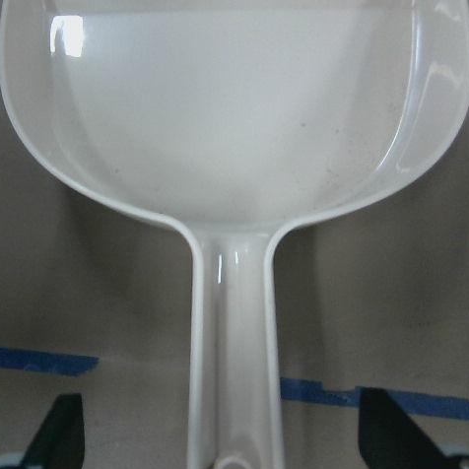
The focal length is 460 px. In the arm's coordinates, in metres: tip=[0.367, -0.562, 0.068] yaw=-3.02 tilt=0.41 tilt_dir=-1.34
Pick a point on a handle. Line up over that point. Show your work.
Handle: pixel (234, 423)
Where the gripper would land: (217, 401)
Offset right in the picture ≈ 0.005 m
Offset up in the picture ≈ -0.007 m
Picture right, in the arm's axes = (cos(yaw), sin(yaw)) = (cos(-3.02), sin(-3.02)) = (-0.993, -0.121)
Picture up, in the arm's axes = (-sin(yaw), cos(yaw)) = (0.121, -0.993)
Move = offset right × picture right + offset up × picture up = 0.005 × (-0.993, -0.121) + (-0.007) × (0.121, -0.993) = (-0.006, 0.006) m
Goal = tip + move = (0.367, -0.562) + (-0.006, 0.006) = (0.361, -0.556) m
Length of the move = √((-0.006)² + 0.006²) = 0.008 m
Lined up already (within 0.02 m)? 0.008 < 0.02, so yes
